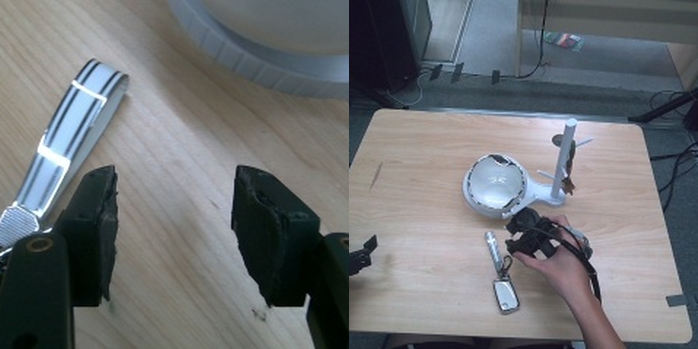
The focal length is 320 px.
### How far does the point at 288,301 sit from the striped silver strap near 63,154? A rough figure will do.
95 millimeters

### Does the camera see the striped silver strap near 63,154 from a shorter distance than the point at 66,247?
no

### Next, the distance between the point at 44,73 and the point at 243,305. A rough figure will do.
140 millimeters

